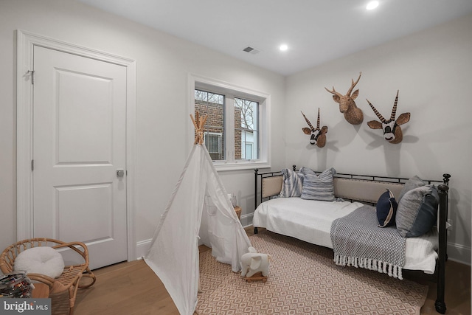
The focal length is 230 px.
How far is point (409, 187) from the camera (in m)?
2.251
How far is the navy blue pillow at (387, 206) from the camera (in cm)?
212.1
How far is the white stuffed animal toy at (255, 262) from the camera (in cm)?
201.2
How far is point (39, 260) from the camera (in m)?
1.648
